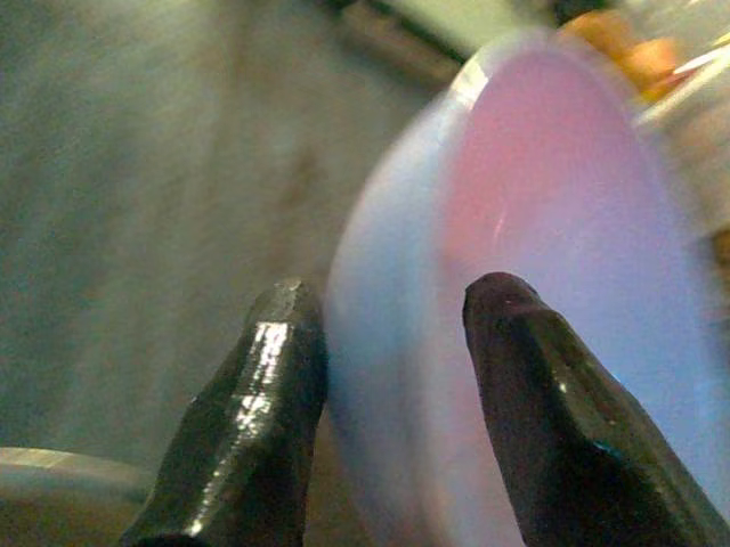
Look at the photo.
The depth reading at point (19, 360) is 10.0 cm.
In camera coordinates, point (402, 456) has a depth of 7.8 cm.
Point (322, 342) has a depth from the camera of 8.0 cm.
